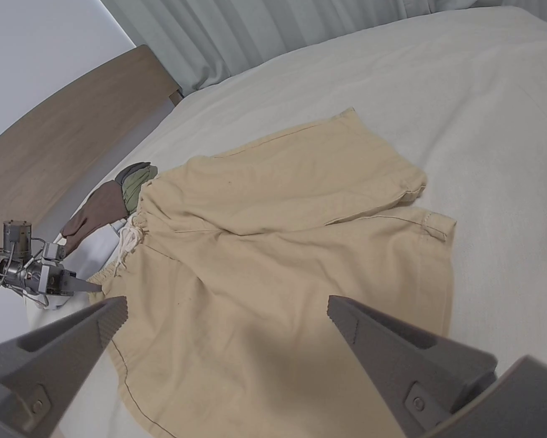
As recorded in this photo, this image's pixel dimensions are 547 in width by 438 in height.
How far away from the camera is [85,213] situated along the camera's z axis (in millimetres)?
453

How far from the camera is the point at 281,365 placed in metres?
0.166

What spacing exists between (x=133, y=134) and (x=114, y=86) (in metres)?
0.299

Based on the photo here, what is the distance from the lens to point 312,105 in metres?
0.424

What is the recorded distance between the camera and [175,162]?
538mm

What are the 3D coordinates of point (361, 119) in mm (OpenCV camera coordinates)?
(150, -156, 327)

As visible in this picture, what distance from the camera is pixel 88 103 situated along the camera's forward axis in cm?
71.1

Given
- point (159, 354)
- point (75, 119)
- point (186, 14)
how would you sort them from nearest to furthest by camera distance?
point (159, 354) < point (75, 119) < point (186, 14)

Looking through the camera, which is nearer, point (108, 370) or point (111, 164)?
point (108, 370)

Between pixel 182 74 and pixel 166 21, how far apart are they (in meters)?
0.340

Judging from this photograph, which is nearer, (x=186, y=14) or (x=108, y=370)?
(x=108, y=370)

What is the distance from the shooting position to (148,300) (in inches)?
9.89

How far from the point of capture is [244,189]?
1.041 feet

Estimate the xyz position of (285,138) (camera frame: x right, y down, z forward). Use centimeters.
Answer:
(2.4, -14.0, 37.1)

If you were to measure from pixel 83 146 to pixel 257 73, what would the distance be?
901 millimetres

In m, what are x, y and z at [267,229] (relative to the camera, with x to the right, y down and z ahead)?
(-0.006, 0.010, 0.221)

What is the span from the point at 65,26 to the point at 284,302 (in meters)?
1.597

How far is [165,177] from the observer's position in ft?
1.398

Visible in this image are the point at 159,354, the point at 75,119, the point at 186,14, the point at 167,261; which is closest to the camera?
the point at 159,354

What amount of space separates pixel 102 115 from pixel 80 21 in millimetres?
666

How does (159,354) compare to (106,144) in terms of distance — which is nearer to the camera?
(159,354)

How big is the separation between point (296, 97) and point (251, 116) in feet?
0.404

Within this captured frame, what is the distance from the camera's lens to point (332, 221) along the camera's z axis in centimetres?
20.1
